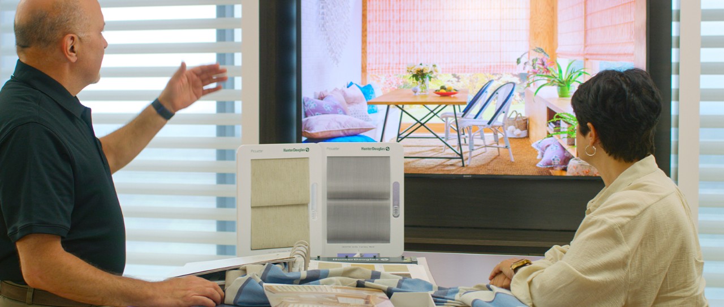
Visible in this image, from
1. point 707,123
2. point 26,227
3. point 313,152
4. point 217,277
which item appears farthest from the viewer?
point 707,123

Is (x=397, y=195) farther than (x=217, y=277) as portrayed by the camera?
Yes

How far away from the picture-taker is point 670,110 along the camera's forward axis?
341 cm

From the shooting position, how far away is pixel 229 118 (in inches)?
152

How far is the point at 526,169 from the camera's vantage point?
3.85m

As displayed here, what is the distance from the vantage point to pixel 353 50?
13.4 feet

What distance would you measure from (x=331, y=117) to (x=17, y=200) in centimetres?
256

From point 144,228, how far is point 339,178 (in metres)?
2.07

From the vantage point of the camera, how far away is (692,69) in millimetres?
3383

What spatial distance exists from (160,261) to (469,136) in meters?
2.08

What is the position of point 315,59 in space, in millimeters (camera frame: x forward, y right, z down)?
(4078, -302, -607)

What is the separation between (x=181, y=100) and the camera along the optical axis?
231 cm

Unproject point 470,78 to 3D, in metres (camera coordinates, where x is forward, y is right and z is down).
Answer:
(3.91, 0.67, -0.47)

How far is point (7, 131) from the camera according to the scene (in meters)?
1.57

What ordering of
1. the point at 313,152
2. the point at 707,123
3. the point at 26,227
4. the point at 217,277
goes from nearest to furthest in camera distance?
the point at 26,227 → the point at 217,277 → the point at 313,152 → the point at 707,123

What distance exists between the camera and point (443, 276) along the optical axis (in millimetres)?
3682

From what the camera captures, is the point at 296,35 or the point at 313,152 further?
the point at 296,35

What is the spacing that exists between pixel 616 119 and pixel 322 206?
1116mm

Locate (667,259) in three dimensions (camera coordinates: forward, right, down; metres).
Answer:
(1.65, 0.80, 0.28)

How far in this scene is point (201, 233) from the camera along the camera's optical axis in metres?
3.91

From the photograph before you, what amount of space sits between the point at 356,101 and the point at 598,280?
2609 millimetres

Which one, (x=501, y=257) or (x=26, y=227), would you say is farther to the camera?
(x=501, y=257)

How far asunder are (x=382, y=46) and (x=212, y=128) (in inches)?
47.3
